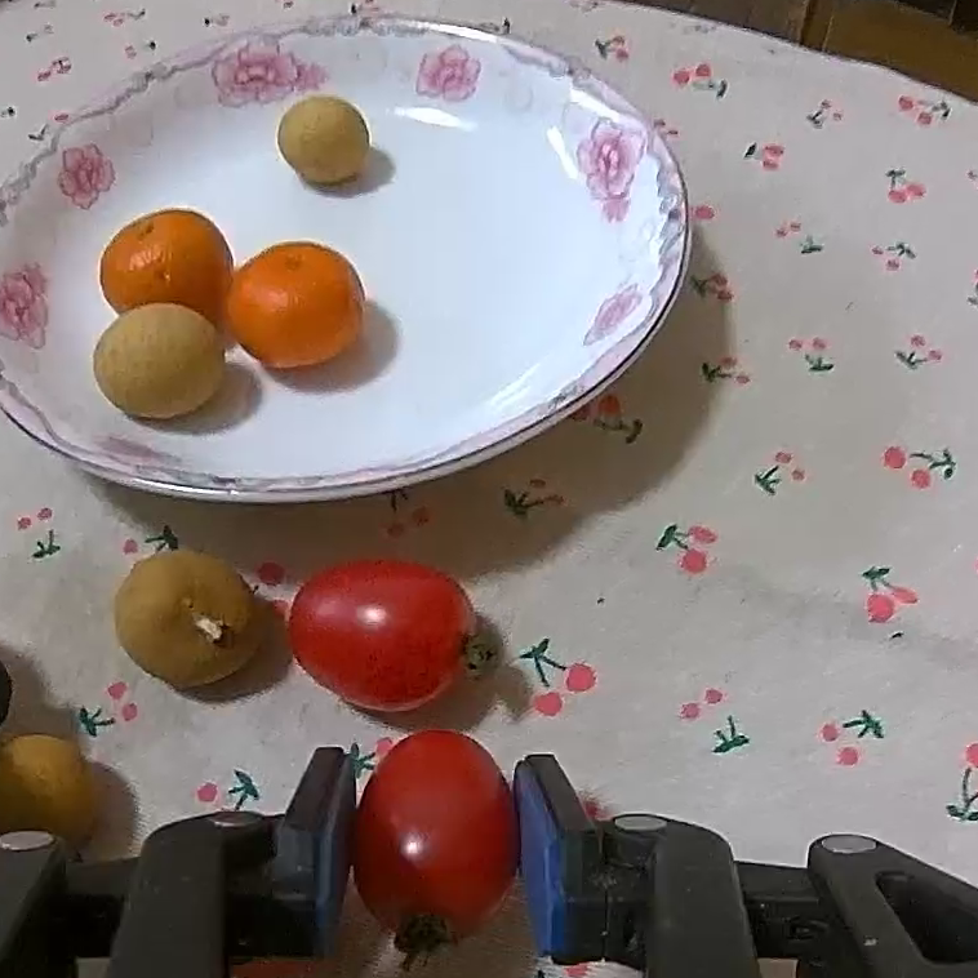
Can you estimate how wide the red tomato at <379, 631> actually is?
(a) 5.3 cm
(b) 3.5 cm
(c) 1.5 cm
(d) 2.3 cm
(b)
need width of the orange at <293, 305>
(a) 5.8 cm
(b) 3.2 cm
(b)
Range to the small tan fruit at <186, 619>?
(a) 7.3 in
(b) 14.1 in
(a)
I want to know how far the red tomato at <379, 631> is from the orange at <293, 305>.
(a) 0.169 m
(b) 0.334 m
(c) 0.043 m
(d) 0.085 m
(d)
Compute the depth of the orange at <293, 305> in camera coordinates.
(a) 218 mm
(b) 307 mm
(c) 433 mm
(a)
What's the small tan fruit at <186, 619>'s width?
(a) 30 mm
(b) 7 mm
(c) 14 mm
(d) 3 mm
(a)
